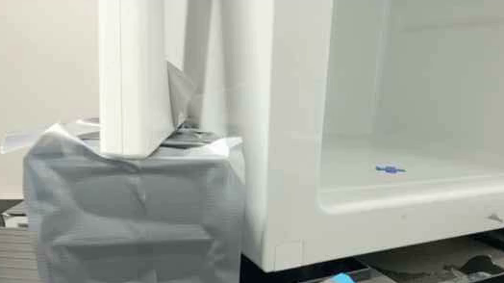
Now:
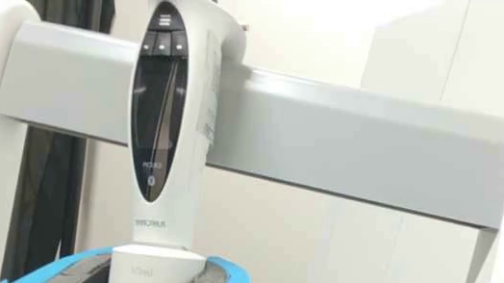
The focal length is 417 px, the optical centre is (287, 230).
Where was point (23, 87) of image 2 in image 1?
out of view
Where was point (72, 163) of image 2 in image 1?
out of view
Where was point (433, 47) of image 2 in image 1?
out of view
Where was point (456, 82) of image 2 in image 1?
out of view
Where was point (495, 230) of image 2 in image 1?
out of view
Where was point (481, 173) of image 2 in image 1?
out of view
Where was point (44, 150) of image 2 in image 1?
out of view
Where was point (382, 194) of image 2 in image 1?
out of view
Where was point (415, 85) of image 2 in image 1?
out of view
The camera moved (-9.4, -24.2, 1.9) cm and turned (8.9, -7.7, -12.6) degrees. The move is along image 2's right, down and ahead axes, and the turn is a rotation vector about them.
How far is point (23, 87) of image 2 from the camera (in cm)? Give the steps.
Same point in image 1: out of view, so can't triangulate
Depth by eye ~ 21.3 cm
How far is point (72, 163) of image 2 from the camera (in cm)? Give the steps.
Same point in image 1: out of view, so can't triangulate
Depth by eye ~ 109.6 cm
